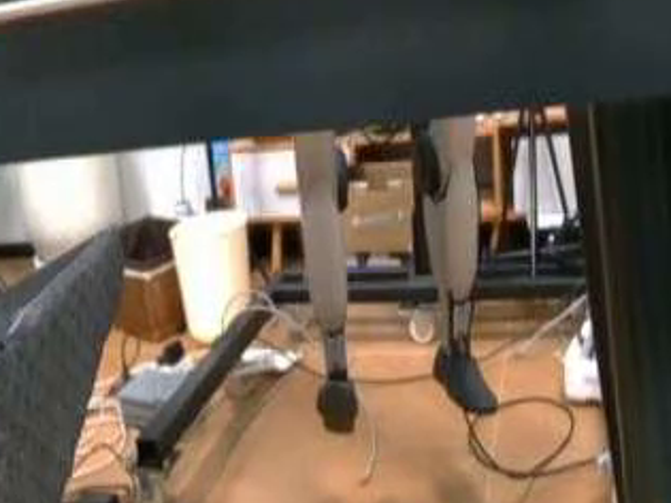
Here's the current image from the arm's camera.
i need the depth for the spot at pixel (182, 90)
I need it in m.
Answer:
0.24 m
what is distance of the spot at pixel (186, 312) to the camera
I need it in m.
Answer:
2.19 m
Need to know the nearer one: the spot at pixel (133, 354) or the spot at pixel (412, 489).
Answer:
The spot at pixel (412, 489)
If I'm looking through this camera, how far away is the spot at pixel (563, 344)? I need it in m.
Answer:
1.84 m
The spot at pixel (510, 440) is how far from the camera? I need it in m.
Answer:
1.51 m
